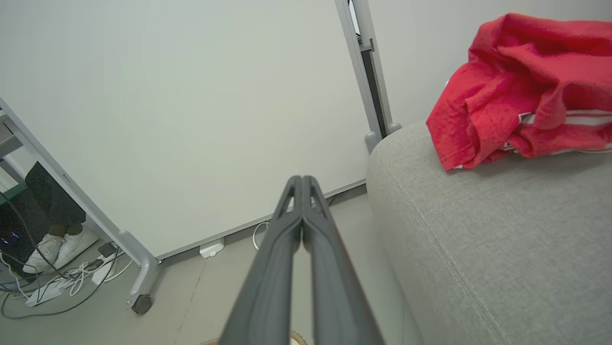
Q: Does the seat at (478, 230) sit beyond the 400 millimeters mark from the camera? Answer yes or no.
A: no
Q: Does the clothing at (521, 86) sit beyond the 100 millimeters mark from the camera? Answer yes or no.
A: yes
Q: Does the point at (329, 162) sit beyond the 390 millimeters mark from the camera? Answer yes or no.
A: yes
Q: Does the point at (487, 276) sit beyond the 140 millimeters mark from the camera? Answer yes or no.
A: yes
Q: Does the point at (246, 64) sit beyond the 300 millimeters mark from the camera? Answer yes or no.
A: yes
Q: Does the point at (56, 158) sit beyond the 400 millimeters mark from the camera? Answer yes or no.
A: yes
